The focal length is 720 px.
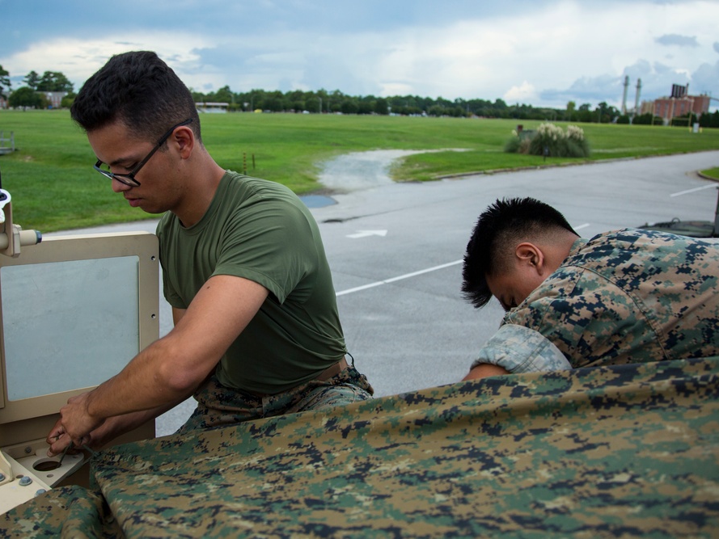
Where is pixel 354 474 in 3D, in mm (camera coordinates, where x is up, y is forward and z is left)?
(-448, 1562, 11)

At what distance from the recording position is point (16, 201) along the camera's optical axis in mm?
14418

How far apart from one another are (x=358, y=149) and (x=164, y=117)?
31926mm

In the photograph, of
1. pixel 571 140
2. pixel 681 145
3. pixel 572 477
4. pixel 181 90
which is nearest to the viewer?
pixel 572 477

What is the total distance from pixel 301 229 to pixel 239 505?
2.99ft

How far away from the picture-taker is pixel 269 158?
25682mm

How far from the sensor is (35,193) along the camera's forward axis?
1566 centimetres

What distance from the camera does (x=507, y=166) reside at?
25909 mm

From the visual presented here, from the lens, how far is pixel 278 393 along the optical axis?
98.0 inches

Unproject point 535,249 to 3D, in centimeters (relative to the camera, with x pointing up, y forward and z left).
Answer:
(7, 231, -57)

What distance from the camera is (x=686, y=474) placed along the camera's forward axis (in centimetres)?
127

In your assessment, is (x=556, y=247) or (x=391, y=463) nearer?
(x=391, y=463)

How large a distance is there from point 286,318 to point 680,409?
1.29 metres

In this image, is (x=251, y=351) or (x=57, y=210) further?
(x=57, y=210)

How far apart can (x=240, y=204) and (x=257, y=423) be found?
2.39ft

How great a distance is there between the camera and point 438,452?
1.55 meters

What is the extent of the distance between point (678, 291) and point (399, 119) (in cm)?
7890

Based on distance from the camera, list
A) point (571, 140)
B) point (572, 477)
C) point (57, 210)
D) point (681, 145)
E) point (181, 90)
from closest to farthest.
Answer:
point (572, 477), point (181, 90), point (57, 210), point (571, 140), point (681, 145)

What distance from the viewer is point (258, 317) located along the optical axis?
7.69ft

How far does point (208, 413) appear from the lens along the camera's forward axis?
2.60 m

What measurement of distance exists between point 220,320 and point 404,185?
1870 centimetres

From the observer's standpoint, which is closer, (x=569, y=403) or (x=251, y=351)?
(x=569, y=403)

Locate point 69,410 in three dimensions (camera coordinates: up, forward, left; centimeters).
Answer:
(-42, 214, 87)
